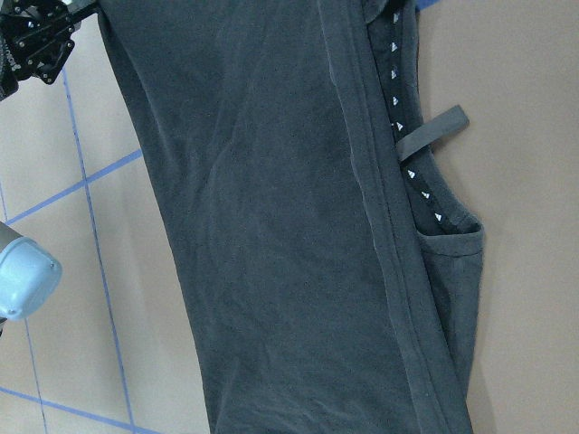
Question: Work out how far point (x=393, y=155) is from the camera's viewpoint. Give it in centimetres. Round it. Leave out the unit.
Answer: 33

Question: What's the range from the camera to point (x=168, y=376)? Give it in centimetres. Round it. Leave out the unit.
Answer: 57

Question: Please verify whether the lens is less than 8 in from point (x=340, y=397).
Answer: no

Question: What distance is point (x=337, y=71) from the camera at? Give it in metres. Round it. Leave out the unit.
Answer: 0.34

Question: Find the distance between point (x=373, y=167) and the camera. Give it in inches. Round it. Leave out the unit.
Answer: 13

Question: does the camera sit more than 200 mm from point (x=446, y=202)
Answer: yes

